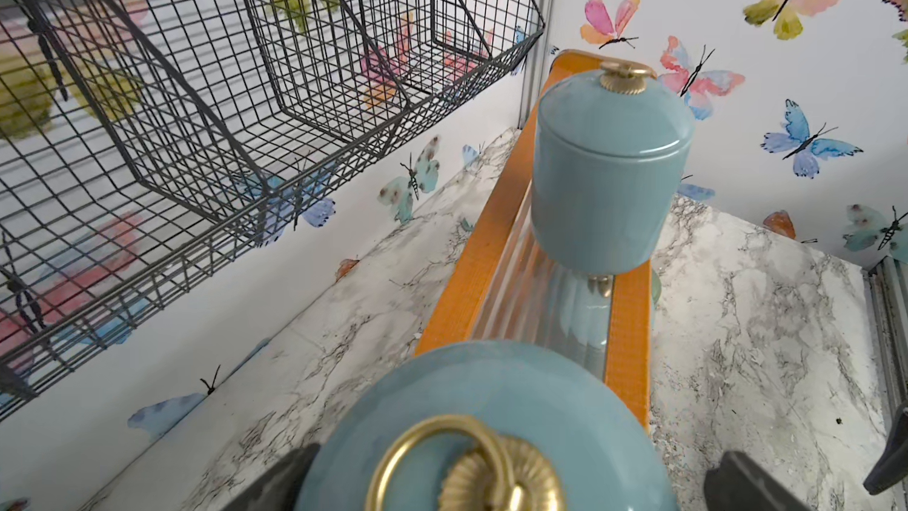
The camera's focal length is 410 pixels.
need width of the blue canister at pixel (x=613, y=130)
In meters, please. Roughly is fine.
Roughly 0.07 meters.
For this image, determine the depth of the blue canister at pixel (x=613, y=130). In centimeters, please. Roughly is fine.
18 centimeters or so.
